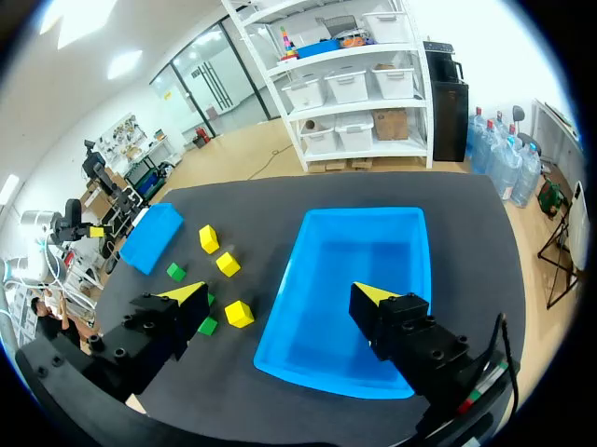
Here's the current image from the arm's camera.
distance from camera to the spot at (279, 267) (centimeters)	33.6
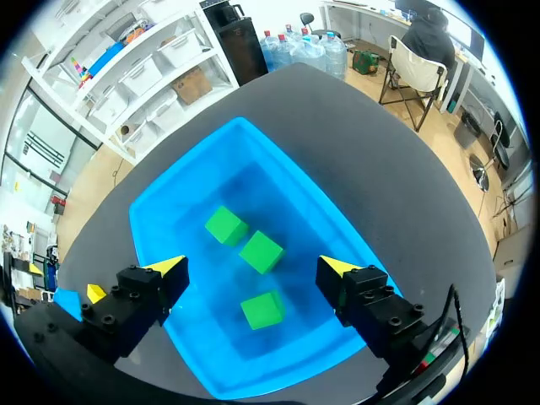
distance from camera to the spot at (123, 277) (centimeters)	5.6
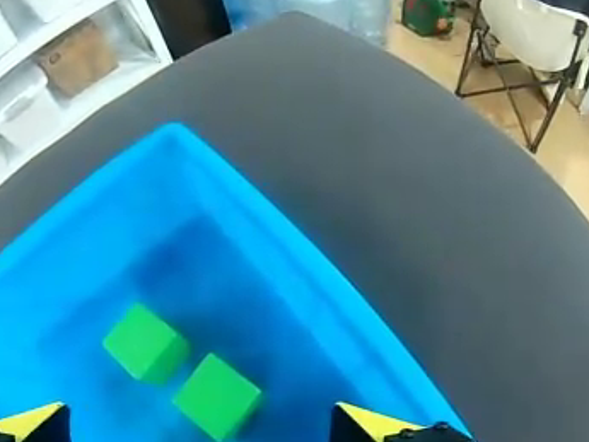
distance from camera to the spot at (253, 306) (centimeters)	19.0
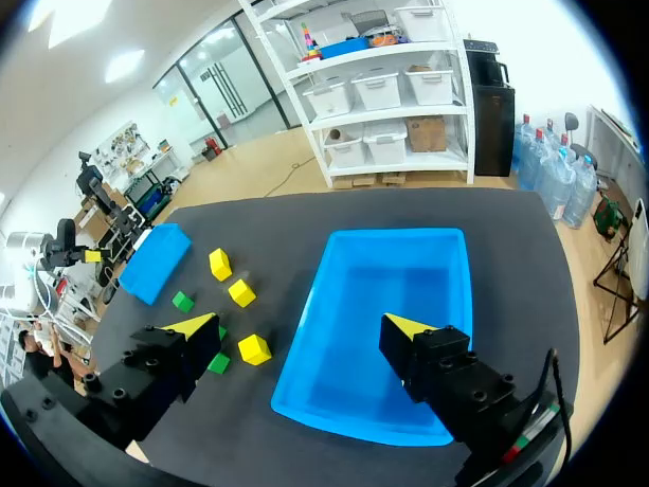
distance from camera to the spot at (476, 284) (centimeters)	24.8
